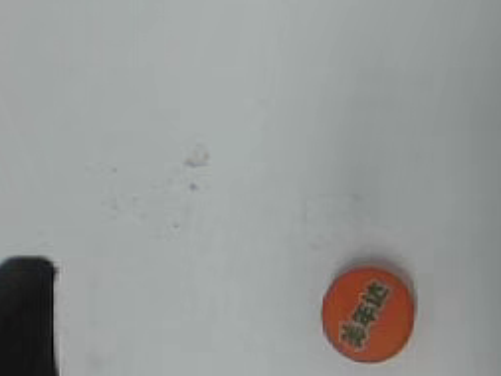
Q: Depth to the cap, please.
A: 29.8cm
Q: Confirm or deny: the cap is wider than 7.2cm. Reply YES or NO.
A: NO
